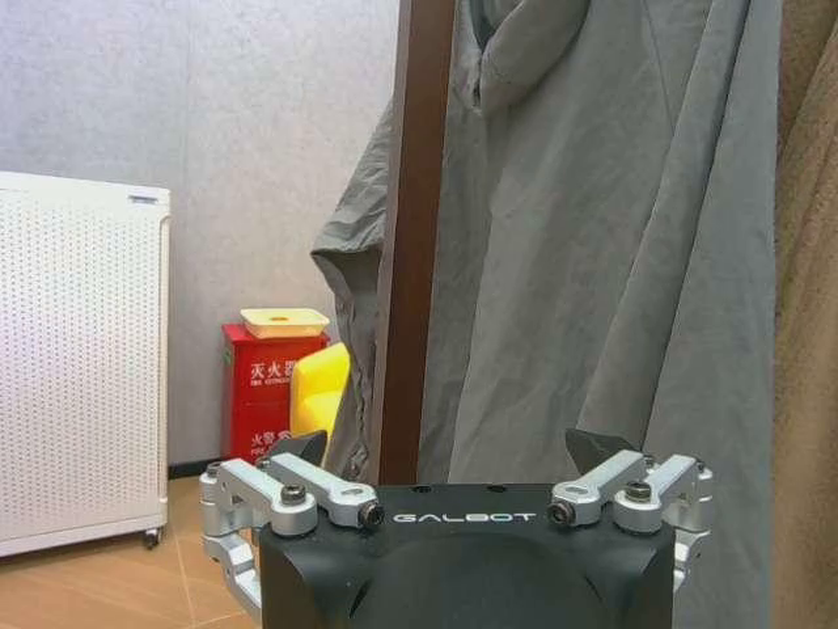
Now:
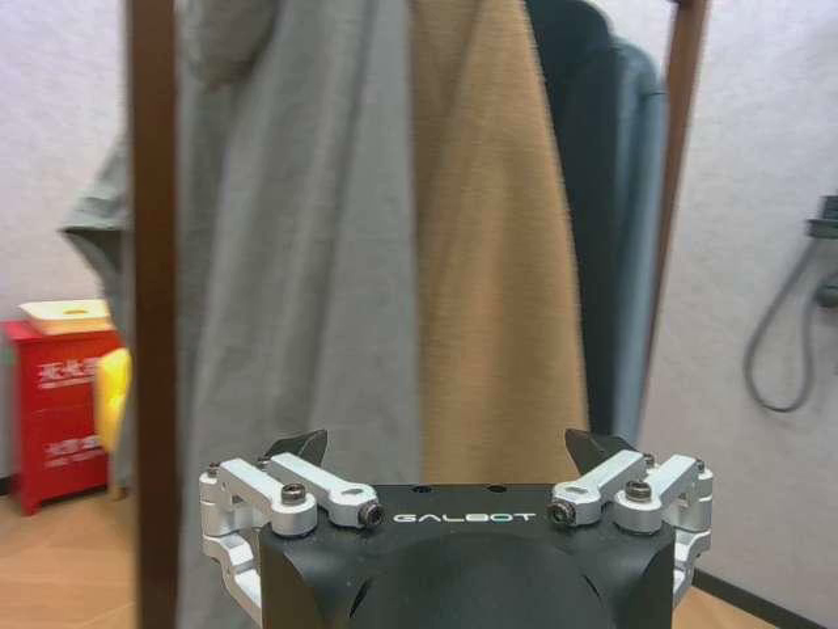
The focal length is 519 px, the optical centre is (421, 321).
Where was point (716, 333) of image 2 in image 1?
out of view
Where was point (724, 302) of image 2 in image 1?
out of view
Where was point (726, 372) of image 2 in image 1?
out of view
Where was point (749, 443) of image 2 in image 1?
out of view
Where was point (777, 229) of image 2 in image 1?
out of view
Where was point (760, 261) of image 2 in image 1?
out of view
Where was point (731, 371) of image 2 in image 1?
out of view
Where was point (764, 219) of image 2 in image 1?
out of view
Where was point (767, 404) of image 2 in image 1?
out of view
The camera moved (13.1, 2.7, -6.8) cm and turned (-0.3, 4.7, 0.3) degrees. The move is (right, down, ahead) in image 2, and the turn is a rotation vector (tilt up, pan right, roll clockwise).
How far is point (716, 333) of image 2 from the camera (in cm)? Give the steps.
Same point in image 1: out of view, so can't triangulate
Depth ~ 130.2 cm
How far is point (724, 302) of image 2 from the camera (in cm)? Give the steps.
Same point in image 1: out of view, so can't triangulate
Depth ~ 128.3 cm
